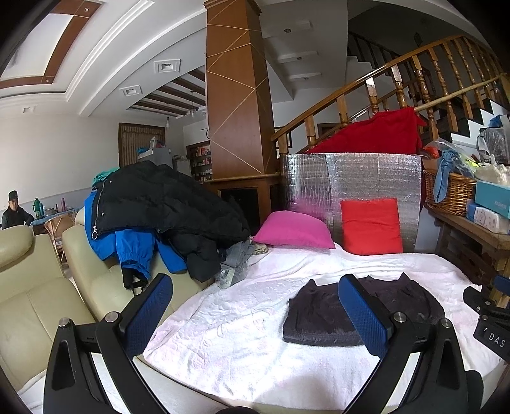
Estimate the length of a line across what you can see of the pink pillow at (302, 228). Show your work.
Physical span: about 36.2 cm
Edges: (261, 226), (329, 230)
Apparent span = sqrt((329 - 261)^2 + (230 - 226)^2) = 68 px
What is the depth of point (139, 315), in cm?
7.4
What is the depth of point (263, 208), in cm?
123.5
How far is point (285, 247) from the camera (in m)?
0.975
